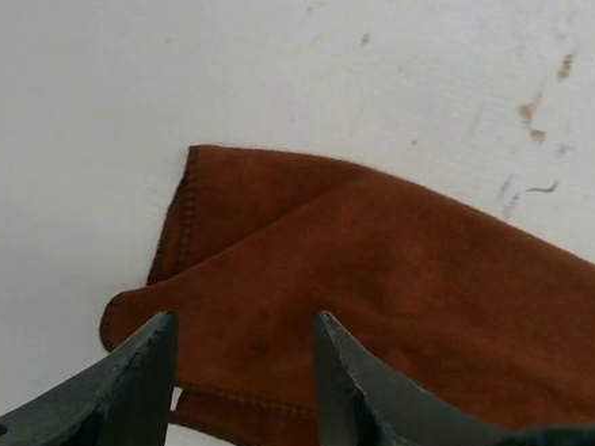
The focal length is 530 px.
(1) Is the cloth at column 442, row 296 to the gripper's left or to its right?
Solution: right
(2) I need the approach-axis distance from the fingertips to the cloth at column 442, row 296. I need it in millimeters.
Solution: 68 mm
